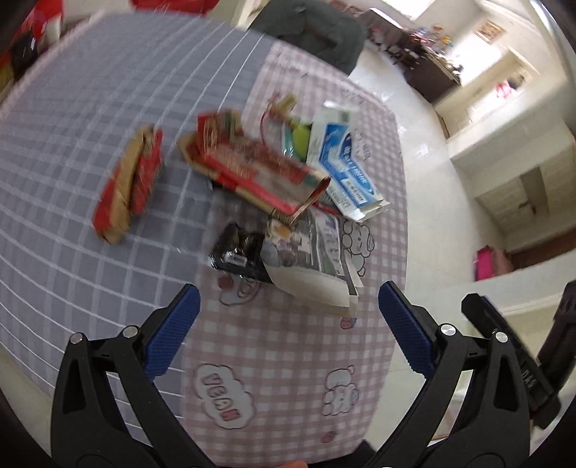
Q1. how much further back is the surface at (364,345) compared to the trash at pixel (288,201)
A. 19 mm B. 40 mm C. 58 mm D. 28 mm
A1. B

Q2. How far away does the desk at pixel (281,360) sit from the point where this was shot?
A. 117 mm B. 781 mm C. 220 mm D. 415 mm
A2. C

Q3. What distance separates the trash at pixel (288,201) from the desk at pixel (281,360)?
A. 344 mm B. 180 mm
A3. B

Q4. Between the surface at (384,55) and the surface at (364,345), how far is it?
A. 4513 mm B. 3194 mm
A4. A

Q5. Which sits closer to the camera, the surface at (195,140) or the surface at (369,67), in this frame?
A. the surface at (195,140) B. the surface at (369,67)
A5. A

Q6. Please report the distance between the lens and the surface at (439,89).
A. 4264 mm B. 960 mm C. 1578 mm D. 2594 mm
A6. D

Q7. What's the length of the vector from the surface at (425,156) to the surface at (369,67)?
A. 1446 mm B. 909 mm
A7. A

